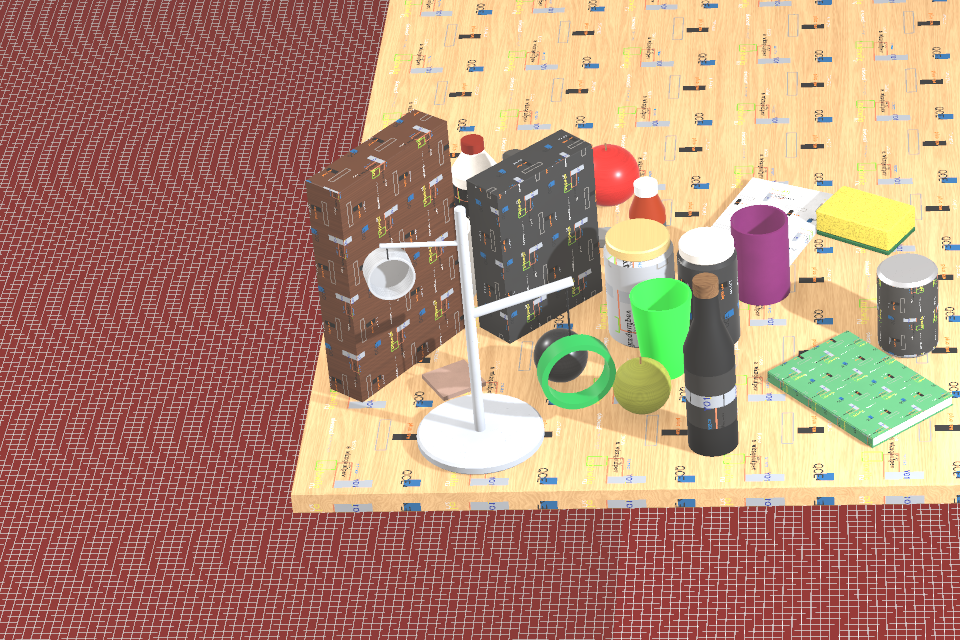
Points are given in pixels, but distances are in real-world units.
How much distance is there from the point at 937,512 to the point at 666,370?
1297 millimetres

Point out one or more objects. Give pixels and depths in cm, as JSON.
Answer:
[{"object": "mug", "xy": [761, 254], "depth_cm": 454.3}]

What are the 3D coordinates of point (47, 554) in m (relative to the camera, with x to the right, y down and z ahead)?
(-0.669, 0.363, 5.667)

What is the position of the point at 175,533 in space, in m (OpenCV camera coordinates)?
(-0.473, 0.331, 5.687)

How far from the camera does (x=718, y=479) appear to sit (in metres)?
4.29

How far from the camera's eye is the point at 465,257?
4.25 metres

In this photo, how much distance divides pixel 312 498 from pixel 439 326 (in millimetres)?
332

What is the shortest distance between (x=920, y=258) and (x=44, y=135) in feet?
8.73

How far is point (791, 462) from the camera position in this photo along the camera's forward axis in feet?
14.13

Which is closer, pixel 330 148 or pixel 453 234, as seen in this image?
pixel 453 234

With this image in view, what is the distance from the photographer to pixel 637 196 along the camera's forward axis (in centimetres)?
459.3

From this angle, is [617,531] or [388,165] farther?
[617,531]

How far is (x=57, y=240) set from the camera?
6427 mm

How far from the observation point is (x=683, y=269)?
4451 mm

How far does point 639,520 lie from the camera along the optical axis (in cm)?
562.4

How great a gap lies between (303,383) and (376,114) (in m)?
1.04

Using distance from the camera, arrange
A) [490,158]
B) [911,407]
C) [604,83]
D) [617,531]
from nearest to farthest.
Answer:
[911,407] → [490,158] → [604,83] → [617,531]

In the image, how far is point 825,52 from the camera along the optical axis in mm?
5098
